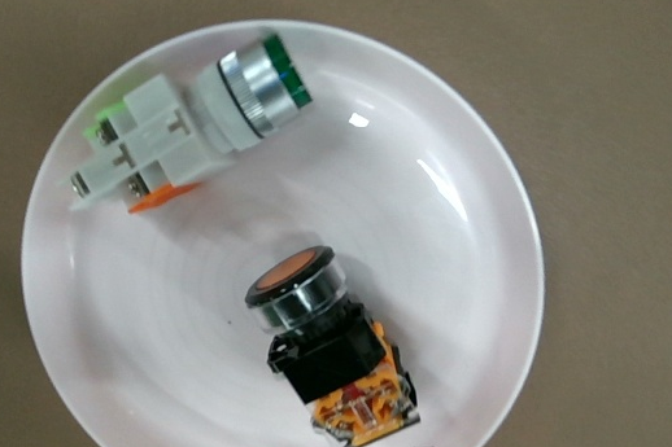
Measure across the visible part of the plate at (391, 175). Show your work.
True size ≈ 18.3 cm
Opposite edges: (22, 273), (542, 273)
Size in pixels = 542 − 22 = 520 px
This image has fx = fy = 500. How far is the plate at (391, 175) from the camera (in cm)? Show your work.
Depth = focal length × true size / size in pixels = 500 × 18.3 / 520 = 17.6 cm
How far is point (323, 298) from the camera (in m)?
0.162
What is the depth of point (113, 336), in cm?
20.3
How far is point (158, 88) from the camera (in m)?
0.144
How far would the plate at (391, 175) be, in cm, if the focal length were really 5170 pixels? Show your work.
Depth = focal length × true size / size in pixels = 5170 × 18.3 / 520 = 181.9 cm
